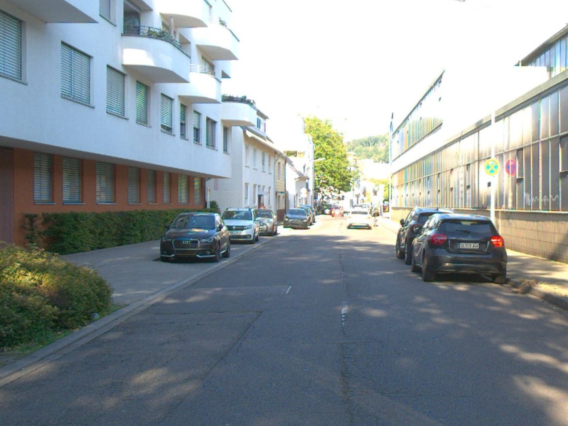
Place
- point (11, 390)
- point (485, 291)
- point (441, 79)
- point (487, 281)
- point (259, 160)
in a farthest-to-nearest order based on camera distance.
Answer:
point (259, 160)
point (441, 79)
point (487, 281)
point (485, 291)
point (11, 390)

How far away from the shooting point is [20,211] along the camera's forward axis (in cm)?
2460

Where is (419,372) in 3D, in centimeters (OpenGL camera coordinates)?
(127, -143, -747)

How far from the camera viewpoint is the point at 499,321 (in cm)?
1092

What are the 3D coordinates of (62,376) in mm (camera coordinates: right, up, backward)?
(-2132, -1502, -7993)

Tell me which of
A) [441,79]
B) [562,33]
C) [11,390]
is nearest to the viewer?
[11,390]

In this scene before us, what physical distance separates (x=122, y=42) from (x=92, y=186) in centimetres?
526

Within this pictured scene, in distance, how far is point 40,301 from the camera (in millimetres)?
10532

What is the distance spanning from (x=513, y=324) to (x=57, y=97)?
54.0ft

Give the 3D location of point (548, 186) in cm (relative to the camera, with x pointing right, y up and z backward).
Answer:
(728, 68, -2160)

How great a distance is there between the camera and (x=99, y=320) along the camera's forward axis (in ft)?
38.2

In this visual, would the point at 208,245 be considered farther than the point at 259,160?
No

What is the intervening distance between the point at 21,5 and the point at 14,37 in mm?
801

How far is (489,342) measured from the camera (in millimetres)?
9176

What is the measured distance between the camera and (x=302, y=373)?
751cm

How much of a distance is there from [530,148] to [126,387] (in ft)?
62.0

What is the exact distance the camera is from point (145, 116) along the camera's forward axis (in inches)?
1282

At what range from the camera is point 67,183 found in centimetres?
2853

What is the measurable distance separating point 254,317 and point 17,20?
12820mm

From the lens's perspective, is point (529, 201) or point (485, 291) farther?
point (529, 201)

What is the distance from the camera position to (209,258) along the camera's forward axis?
25242mm

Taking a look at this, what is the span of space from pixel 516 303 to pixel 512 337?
3.66 meters

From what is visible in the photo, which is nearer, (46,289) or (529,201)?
(46,289)
